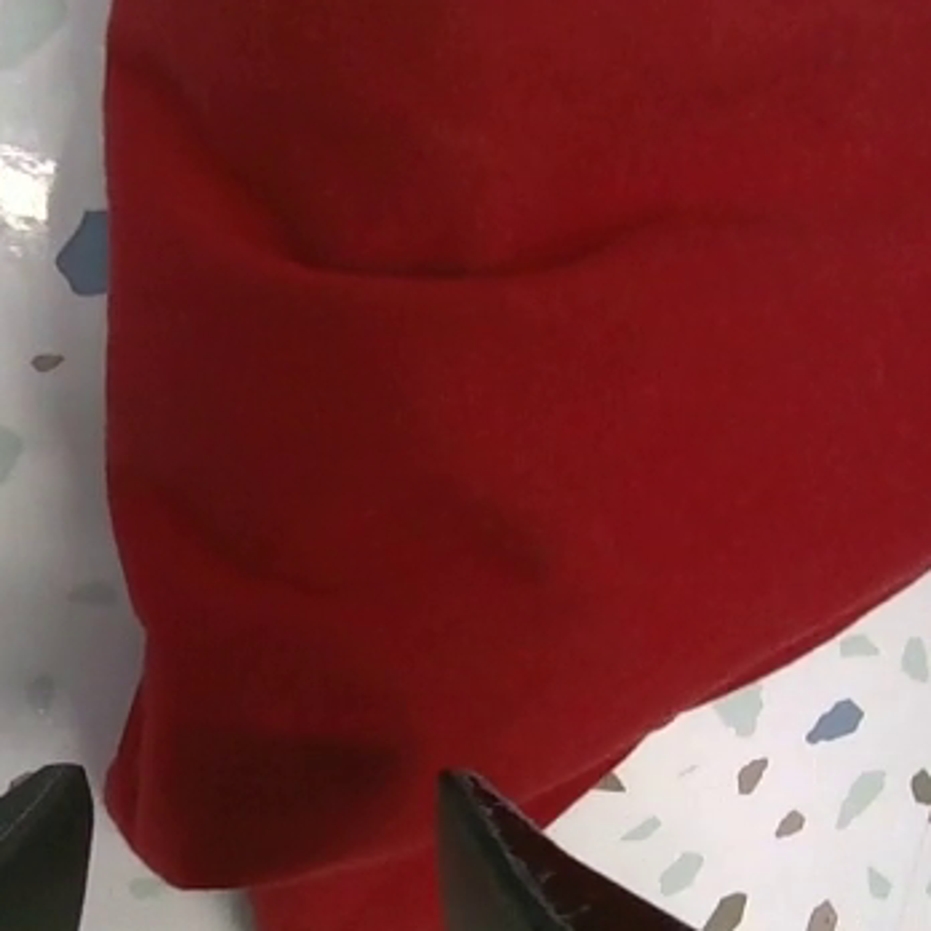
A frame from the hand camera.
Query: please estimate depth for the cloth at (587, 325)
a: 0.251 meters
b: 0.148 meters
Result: b
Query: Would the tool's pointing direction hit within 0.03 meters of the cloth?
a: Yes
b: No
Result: b
